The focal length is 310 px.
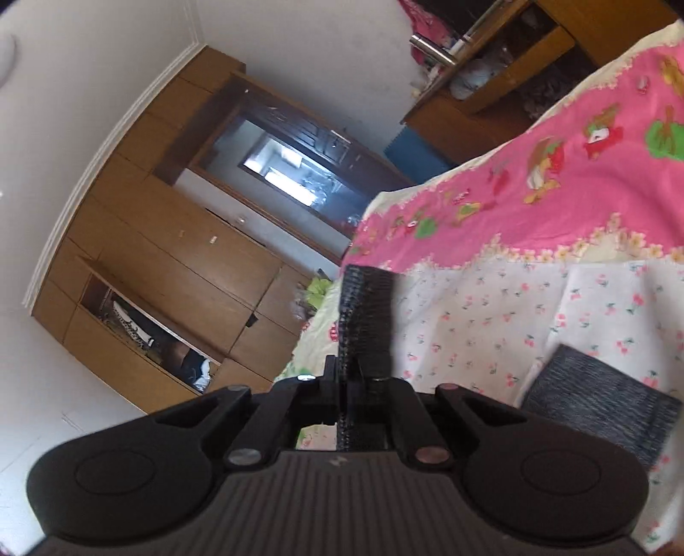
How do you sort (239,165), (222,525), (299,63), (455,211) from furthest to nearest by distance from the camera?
(239,165) → (299,63) → (455,211) → (222,525)

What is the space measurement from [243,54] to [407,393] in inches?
115.14

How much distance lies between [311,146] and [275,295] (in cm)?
143.9

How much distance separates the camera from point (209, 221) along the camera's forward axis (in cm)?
220.3

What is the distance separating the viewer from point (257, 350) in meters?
2.270

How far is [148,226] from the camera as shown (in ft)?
6.738

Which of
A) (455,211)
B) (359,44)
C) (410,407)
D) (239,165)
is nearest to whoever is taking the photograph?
(410,407)

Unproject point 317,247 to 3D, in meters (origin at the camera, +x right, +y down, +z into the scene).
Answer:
(-0.185, -0.362, 2.883)

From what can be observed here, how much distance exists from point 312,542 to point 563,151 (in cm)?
48.4

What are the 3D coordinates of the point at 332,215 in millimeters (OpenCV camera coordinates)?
(-61, -870, 3824)

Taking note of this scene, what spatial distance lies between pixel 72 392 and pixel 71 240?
1203 mm

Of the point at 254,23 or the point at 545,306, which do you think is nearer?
the point at 545,306

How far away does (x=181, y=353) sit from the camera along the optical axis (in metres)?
2.447

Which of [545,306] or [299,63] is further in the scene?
[299,63]

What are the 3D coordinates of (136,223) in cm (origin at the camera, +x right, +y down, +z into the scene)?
(-152.4, -48.2, 202.8)

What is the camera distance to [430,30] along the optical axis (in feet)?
3.340

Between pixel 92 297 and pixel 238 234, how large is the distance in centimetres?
136.2

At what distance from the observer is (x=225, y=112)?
8.527 feet

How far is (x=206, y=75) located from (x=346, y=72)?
1.310 m

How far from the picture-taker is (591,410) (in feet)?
0.535

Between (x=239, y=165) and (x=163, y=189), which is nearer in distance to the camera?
(x=163, y=189)

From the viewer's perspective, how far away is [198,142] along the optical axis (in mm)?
2538

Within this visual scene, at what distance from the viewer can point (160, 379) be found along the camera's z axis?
2.136 metres
